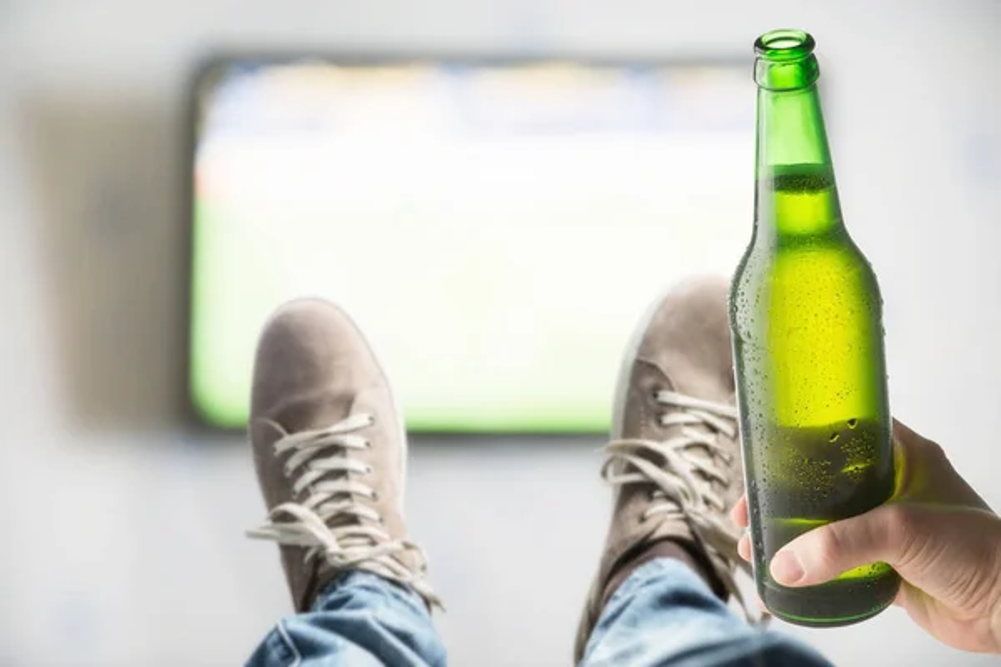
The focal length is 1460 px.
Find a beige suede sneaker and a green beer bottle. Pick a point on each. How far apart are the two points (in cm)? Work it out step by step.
Beige suede sneaker: at (674, 442), depth ~ 87.2 cm
Green beer bottle: at (806, 351), depth ~ 56.6 cm
Offset in the image plane ~ 6.0 cm
Depth offset = 87.2 - 56.6 = 30.6 cm
Straight-line distance = sqrt(offset in the image plane**2 + depth offset**2) = sqrt(6.0**2 + 30.6**2) = 31.2 cm
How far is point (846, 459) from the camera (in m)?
0.561
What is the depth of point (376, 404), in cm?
92.1
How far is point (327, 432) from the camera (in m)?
0.906
